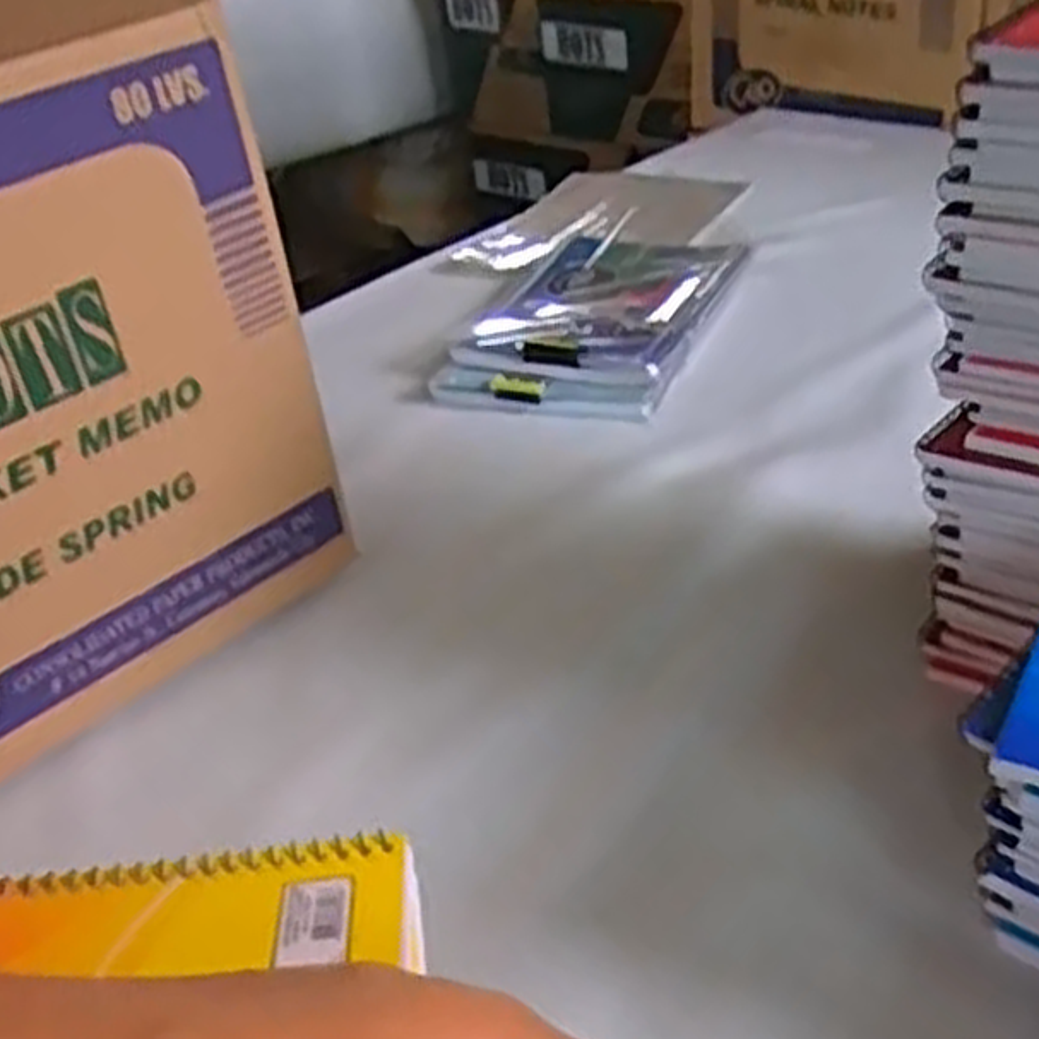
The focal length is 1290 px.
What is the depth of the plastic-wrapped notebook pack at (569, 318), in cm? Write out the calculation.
Opposite edges: (430, 395), (748, 248)
Actual size: about 25.5 cm
Size in pixels = sqrt((748 - 430)^2 + (395 - 248)^2) = 350 px
Distance = focal length * actual size / size in pixels = 1290 * 25.5 / 350 = 94.0 cm
